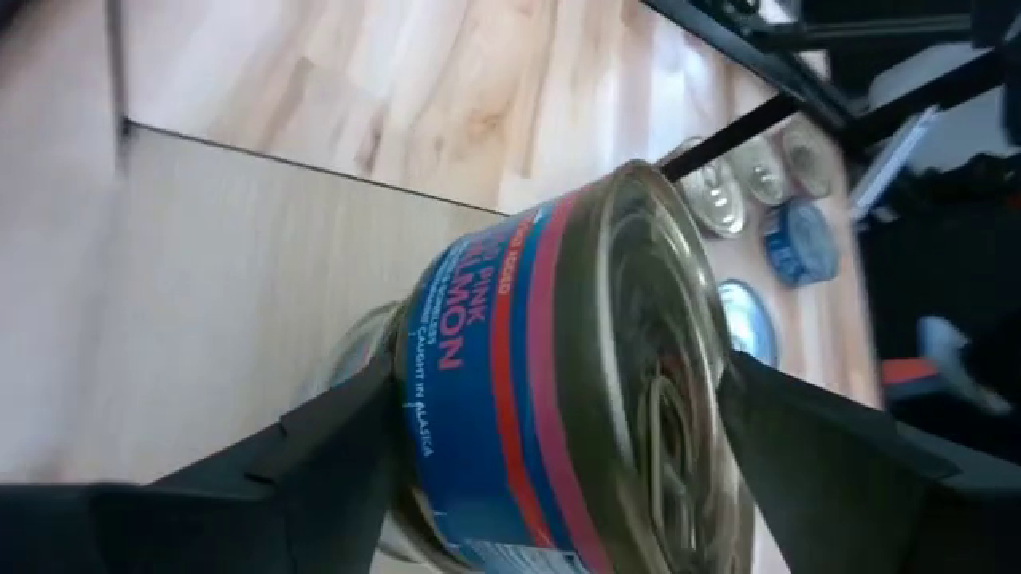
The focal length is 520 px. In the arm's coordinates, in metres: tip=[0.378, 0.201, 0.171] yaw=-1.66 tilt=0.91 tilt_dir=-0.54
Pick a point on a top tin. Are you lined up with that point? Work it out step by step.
Top tin: pixel (557, 383)
Where the gripper would land if it went straight down: (562, 381)
Offset right in the picture ≈ -0.018 m
Offset up in the picture ≈ -0.010 m
Picture right, in the arm's axes = (cos(yaw), sin(yaw)) = (cos(-1.66), sin(-1.66)) = (-0.089, -0.996)
Picture up, in the arm's axes = (-sin(yaw), cos(yaw)) = (0.996, -0.089)
Move = offset right × picture right + offset up × picture up = -0.018 × (-0.089, -0.996) + (-0.010) × (0.996, -0.089) = (-0.008, 0.019) m
New position = tip + move = (0.378, 0.201) + (-0.008, 0.019) = (0.370, 0.220) m
Length of the move = √((-0.008)² + 0.019²) = 0.021 m
Lined up (within 0.02 m)? 0.021 ≥ 0.02, so no
